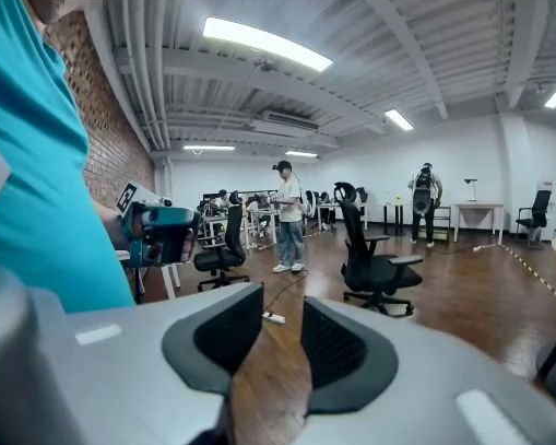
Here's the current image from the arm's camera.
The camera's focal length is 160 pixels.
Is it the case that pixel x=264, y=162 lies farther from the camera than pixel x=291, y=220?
Yep
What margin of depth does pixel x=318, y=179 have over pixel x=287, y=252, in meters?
2.72
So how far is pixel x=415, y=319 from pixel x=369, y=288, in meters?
0.61
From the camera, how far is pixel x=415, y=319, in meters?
1.00
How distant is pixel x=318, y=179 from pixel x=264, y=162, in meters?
1.81
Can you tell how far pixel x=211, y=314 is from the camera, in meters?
0.07
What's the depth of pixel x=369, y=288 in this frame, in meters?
0.97
